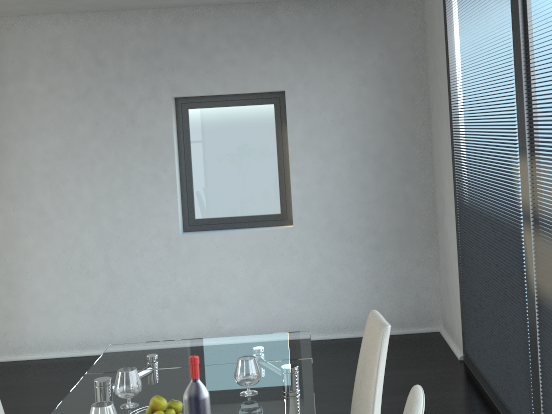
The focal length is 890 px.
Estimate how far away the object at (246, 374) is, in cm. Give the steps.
Endpoints: (240, 356), (254, 395)
Real size ≈ 15.2 cm
Size in the image = √((254 - 240)² + (395 - 356)²) = 41 px
Distance from the camera = focal length · real size / size in the image = 890 · 15.2 / 41 = 330.0 cm
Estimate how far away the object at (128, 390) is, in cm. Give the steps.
Endpoints: (128, 366), (128, 410)
Real size ≈ 15.5 cm
Size in the image = 410 - 366 = 44 px
Distance from the camera = focal length · real size / size in the image = 890 · 15.5 / 44 = 313.5 cm
